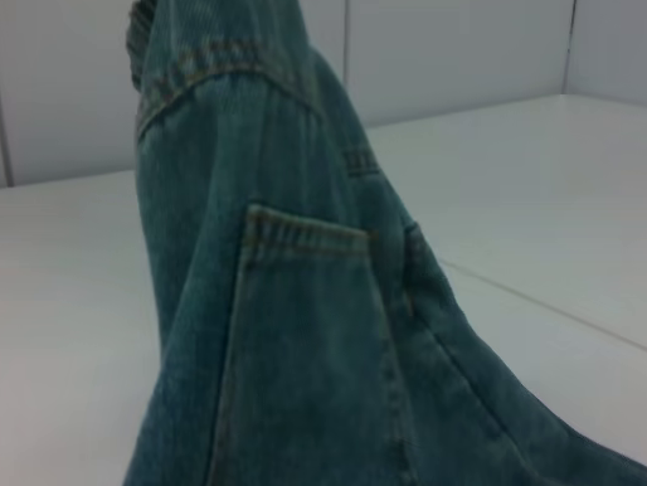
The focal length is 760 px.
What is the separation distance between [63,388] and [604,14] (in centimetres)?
90.0

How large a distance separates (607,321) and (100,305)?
12.01 inches

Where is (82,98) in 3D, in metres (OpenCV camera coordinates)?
(-0.229, -0.137, 0.725)

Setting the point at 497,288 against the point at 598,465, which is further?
the point at 497,288

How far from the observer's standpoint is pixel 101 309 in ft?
1.52

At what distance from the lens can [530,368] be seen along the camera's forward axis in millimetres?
403

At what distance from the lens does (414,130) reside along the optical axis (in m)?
0.93

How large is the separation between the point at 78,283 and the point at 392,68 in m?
0.54

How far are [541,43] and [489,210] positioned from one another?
19.51 inches

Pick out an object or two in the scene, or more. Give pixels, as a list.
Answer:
- lifted shorts (298, 368)

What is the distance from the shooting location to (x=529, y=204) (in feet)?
2.18

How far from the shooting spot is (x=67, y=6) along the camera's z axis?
0.69 metres

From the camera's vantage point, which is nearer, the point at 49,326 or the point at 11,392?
the point at 11,392

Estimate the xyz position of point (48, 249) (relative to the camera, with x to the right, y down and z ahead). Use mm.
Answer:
(-201, 5, 556)

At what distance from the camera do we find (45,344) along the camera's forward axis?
0.42m

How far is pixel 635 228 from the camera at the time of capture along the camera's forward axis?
0.61 meters

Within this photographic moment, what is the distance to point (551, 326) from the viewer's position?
0.45 meters

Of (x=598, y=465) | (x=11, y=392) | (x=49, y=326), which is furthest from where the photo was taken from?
(x=49, y=326)
